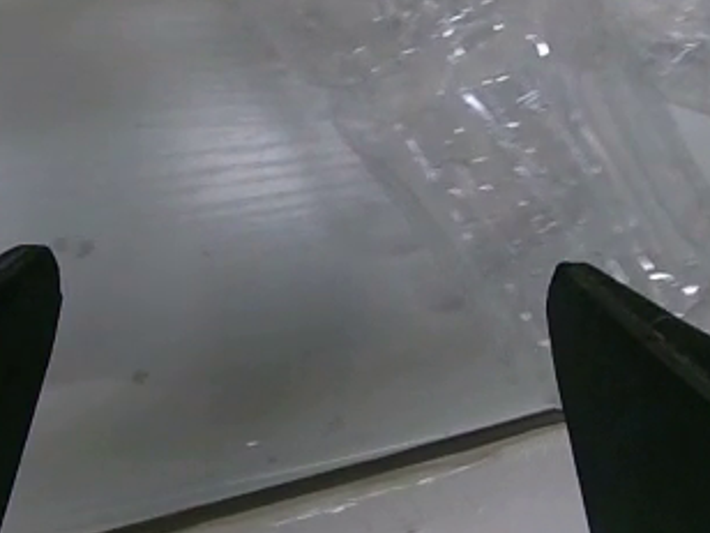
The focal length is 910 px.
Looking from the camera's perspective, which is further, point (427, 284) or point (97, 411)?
point (427, 284)

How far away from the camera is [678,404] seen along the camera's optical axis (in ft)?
0.311

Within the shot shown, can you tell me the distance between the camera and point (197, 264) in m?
0.221

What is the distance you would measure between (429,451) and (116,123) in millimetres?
145

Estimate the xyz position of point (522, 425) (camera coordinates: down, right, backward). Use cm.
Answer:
(5.1, 5.4, -30.0)

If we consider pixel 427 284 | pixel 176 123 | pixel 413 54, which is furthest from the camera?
pixel 427 284

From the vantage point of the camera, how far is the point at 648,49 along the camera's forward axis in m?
0.259

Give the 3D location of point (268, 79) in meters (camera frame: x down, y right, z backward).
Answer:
(-0.044, -0.020, -0.209)

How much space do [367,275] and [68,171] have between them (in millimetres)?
86

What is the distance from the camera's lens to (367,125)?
22.7cm

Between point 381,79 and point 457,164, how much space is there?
0.036 meters

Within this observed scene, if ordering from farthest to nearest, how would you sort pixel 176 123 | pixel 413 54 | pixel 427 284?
pixel 427 284 → pixel 413 54 → pixel 176 123

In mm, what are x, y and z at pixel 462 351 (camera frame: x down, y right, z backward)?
(25, 32, -275)

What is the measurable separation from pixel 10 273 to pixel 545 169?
168 millimetres

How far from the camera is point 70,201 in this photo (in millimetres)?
200

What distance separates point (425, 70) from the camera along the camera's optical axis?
0.228 metres

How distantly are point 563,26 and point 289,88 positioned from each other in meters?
0.081

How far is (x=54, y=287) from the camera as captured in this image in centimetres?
15.3

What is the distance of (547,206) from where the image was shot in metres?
0.266

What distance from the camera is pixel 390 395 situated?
0.268 meters

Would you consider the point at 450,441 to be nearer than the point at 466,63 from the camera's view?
No

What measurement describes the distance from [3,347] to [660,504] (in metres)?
0.088

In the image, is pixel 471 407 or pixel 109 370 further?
pixel 471 407
